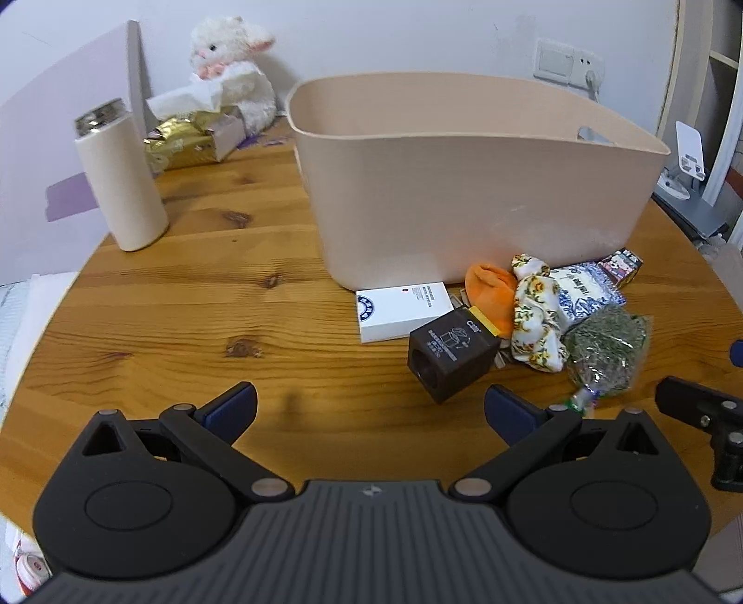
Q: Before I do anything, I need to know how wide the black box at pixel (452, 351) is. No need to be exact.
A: 5cm.
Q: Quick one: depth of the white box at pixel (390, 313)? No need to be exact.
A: 21cm.
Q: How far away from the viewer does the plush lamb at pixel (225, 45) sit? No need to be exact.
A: 40cm.
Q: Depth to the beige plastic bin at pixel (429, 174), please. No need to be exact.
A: 16cm.
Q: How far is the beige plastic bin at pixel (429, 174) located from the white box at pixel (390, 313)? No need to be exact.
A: 8cm.
